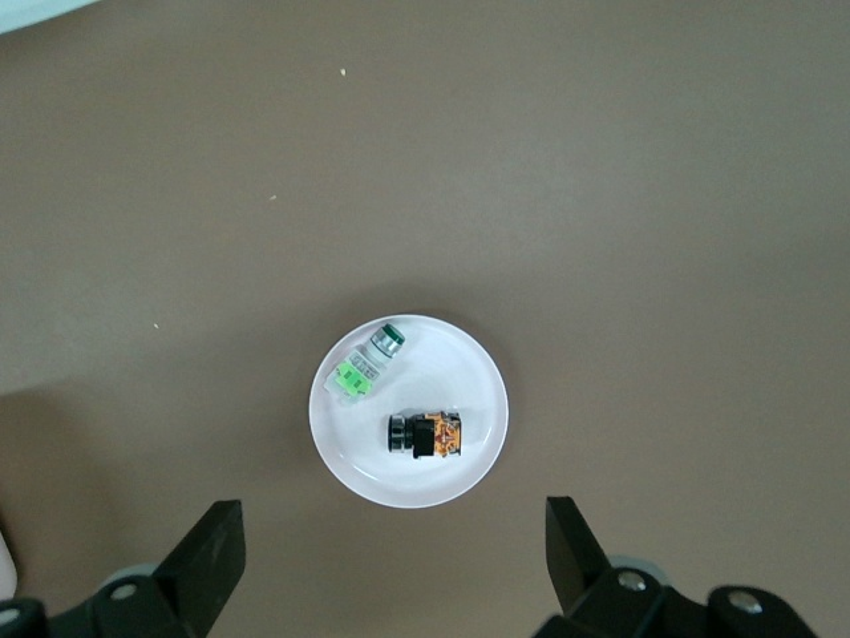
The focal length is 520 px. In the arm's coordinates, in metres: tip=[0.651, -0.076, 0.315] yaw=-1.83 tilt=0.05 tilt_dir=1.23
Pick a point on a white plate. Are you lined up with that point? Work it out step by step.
White plate: pixel (441, 371)
Spot straight below the gripper: (429, 346)
Error right in the image ≈ 0.011 m
Error up in the image ≈ -0.025 m
Image right, in the arm's axes = (cos(yaw), sin(yaw)) = (cos(-1.83), sin(-1.83)) = (-0.256, -0.967)
Image up, in the arm's axes = (-sin(yaw), cos(yaw)) = (0.967, -0.256)
Move = error right × image right + error up × image up = 0.011 × (-0.256, -0.967) + (-0.025) × (0.967, -0.256) = (-0.027, -0.004) m
New position = tip + move = (0.651, -0.076) + (-0.027, -0.004) = (0.624, -0.080) m
Distance to move = √((-0.027)² + (-0.004)²) = 0.027 m
Lined up (within 0.02 m)? 0.027 ≥ 0.02, so no
